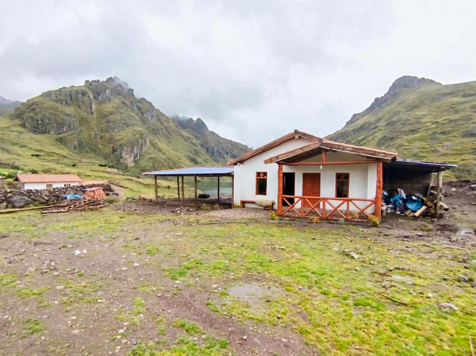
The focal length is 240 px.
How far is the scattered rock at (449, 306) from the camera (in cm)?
423.8
